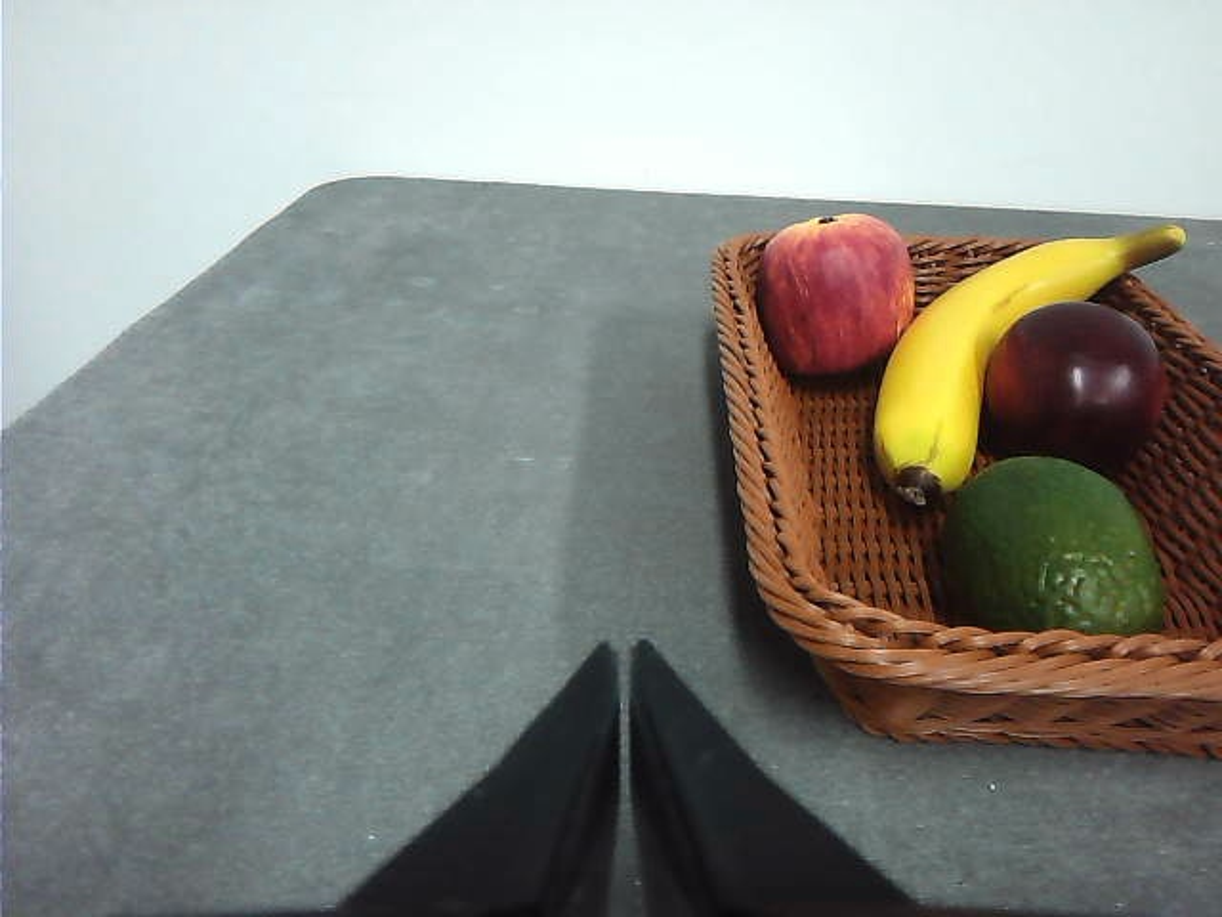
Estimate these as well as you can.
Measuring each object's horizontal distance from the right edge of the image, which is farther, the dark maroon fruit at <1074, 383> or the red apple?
the red apple
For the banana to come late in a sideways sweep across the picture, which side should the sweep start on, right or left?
left
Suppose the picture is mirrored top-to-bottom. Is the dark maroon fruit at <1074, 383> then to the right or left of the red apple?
right
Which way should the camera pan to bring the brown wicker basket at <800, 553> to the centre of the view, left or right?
right
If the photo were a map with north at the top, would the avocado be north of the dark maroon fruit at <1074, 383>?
no
